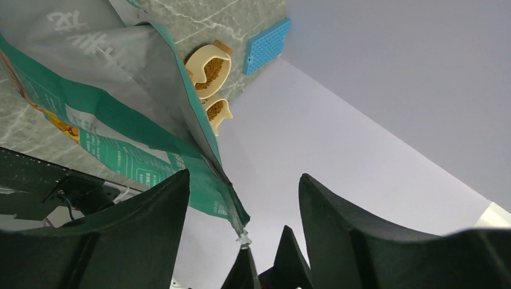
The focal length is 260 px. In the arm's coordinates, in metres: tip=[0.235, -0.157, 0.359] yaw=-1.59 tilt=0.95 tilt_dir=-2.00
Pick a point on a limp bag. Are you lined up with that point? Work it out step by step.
Limp bag: pixel (91, 60)
Where the gripper would land, going straight down: (117, 75)
Offset right in the image ≈ -0.004 m
Offset up in the image ≈ 0.005 m
Image right, in the arm's axes = (cos(yaw), sin(yaw)) = (cos(-1.59), sin(-1.59)) = (-0.019, -1.000)
Image up, in the arm's axes = (-sin(yaw), cos(yaw)) = (1.000, -0.019)
Move = offset right × image right + offset up × image up = -0.004 × (-0.019, -1.000) + 0.005 × (1.000, -0.019) = (0.005, 0.004) m
Goal = tip + move = (0.235, -0.157) + (0.005, 0.004) = (0.240, -0.153) m
Distance to move = √(0.005² + 0.004²) = 0.006 m
Lined up (within 0.02 m)? 0.006 < 0.02, so yes
